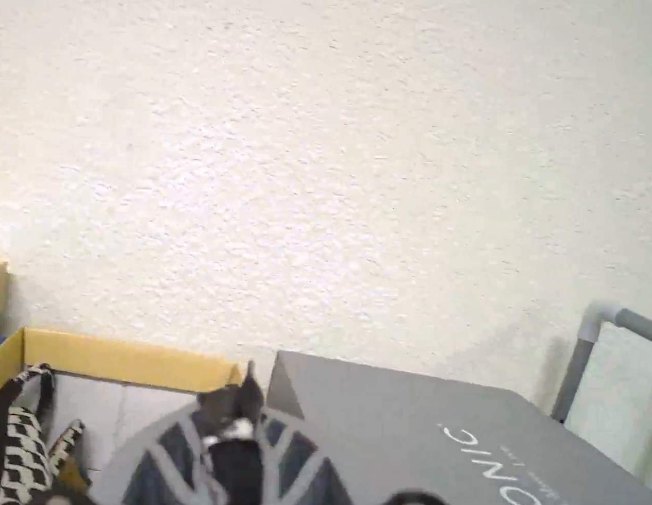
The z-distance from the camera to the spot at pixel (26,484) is 177 millimetres.
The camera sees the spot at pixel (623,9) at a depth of 392 millimetres.
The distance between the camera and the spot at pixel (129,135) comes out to 332 millimetres.
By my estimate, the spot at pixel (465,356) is 417 millimetres from the camera.
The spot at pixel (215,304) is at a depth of 367 millimetres.
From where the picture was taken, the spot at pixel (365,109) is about 364 millimetres away.
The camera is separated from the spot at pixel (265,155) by 355 millimetres.
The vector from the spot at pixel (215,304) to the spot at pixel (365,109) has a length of 178 millimetres.
